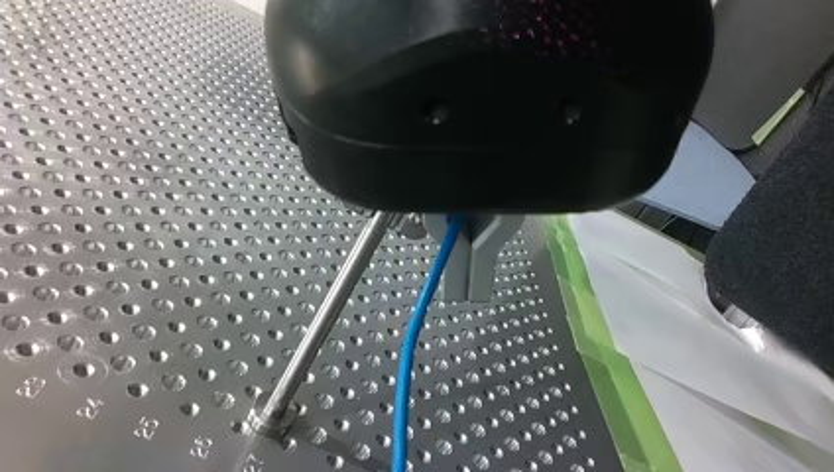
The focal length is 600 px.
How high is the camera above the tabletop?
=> 18.4 centimetres.
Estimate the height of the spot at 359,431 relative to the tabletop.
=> 0.0 centimetres.
